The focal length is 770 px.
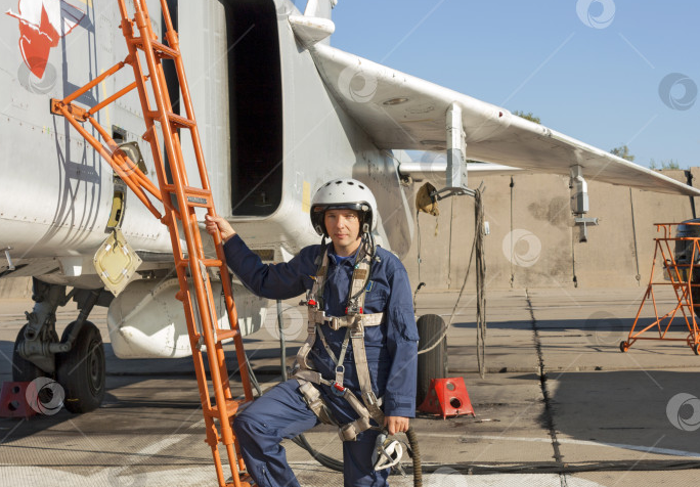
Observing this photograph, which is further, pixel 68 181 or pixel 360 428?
pixel 68 181

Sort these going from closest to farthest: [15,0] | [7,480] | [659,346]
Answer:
[15,0]
[7,480]
[659,346]

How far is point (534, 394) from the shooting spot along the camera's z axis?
776 cm

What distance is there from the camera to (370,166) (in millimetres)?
8710

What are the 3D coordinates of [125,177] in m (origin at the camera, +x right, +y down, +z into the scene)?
(-1.29, -0.38, 4.44)

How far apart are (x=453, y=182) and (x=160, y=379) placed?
16.8 ft

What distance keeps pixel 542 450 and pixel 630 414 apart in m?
1.47

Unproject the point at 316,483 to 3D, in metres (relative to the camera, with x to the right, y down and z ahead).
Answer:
(-0.21, 1.53, 4.90)

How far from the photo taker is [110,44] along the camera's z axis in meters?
5.14

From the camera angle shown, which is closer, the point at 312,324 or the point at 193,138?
the point at 312,324

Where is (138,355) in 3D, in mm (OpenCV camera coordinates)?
(-1668, 884, 6060)

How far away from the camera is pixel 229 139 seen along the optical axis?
6125 millimetres

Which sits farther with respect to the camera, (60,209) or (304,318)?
(304,318)

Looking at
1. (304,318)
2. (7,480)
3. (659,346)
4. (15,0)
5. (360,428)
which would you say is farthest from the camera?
(304,318)

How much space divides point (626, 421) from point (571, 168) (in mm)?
3816

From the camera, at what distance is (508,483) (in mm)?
4736

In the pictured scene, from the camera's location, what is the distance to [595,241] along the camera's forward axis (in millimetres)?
25531

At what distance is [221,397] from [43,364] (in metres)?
4.33

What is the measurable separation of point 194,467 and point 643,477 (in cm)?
297

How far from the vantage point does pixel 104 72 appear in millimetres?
4811

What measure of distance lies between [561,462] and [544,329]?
867 centimetres

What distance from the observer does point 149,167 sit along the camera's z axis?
18.3 feet

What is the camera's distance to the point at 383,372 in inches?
135
